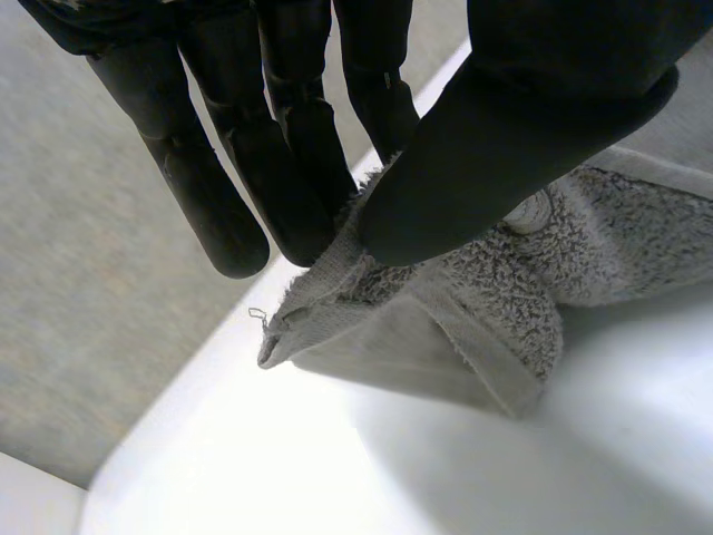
Q: At what distance from the camera does the point at 134,466 appear (cm)?
A: The point at 134,466 sits about 53.1 cm away.
Q: What's the distance to the point at 88,455 from the camera position (cm)?
A: Close to 61.3 cm.
Q: How far does the point at 138,173 sit from the point at 430,78 (cm)?
A: Around 49.5 cm.
Q: Guess how far the point at 138,173 is from the lens. I need it in cm.
A: Its depth is about 58.9 cm.
Q: At what distance from the camera does the point at 25,292 appear (cm)?
A: I'd estimate 55.4 cm.
